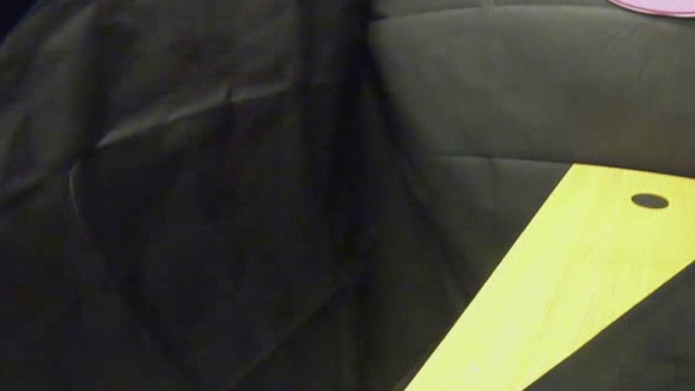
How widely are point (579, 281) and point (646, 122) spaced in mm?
434

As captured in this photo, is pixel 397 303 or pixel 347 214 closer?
pixel 347 214

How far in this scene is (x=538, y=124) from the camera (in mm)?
635

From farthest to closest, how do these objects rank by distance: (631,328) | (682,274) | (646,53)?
(646,53), (682,274), (631,328)

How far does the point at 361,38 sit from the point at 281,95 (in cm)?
29.5

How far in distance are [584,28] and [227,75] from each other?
1.852 feet

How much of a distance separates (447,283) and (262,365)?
1.827 ft

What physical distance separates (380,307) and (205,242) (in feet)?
1.54

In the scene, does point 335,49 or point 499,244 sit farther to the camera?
point 499,244

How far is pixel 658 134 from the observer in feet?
1.59

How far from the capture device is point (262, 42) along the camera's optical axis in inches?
21.22

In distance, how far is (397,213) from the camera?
853 millimetres

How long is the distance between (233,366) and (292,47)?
551mm

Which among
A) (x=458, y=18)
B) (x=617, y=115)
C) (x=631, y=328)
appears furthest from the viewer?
(x=458, y=18)

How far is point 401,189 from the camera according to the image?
86.2 cm

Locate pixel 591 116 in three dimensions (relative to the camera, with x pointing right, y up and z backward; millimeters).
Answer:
(407, 183, -561)

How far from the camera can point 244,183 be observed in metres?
0.53

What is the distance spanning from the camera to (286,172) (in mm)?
589

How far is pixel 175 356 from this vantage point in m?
0.42

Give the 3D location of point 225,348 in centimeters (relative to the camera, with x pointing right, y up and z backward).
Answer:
(-18.9, -22.4, -48.3)

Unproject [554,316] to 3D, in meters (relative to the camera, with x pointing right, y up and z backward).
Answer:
(0.162, -0.107, -0.252)

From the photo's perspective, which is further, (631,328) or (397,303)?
(397,303)

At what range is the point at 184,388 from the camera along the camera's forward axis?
42.2 cm
